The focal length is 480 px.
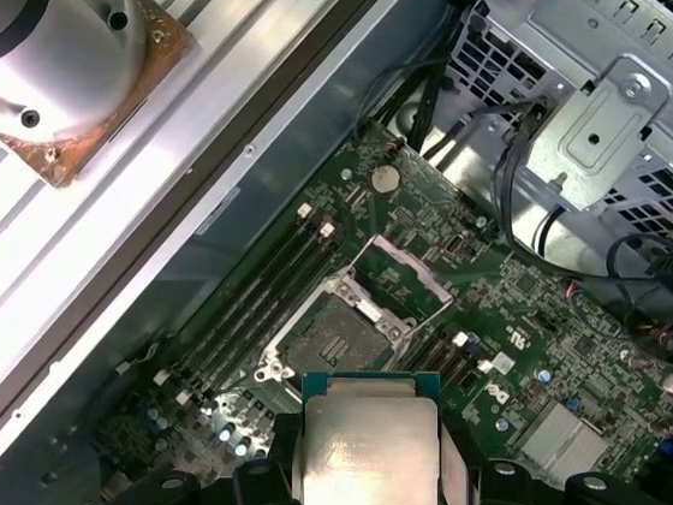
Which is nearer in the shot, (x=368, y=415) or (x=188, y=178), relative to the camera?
(x=368, y=415)

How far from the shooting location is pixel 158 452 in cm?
33.1

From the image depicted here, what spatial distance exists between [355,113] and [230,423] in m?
0.227

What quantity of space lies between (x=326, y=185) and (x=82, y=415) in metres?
0.210

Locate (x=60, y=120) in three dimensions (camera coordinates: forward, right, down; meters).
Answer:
(0.337, -0.196, -0.093)

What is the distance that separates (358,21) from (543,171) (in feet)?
0.429

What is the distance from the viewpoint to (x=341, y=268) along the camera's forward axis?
335mm

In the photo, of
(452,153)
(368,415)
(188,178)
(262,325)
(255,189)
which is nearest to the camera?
(368,415)

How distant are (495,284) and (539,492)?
235mm

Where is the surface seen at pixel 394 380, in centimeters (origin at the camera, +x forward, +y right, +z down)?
(16.5, 2.0, 4.4)

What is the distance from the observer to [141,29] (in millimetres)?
349

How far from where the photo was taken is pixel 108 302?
0.188 metres

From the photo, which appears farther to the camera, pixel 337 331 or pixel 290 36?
pixel 290 36

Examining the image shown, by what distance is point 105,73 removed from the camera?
33.0cm

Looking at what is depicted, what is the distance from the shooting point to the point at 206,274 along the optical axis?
0.296 meters

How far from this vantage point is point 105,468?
0.316m

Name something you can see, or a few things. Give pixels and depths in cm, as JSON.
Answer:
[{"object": "green circuit board", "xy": [563, 350], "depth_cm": 32.8}, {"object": "thin silvery cpu cover", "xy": [417, 269], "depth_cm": 33.4}]

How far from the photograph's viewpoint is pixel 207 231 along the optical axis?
9.45 inches
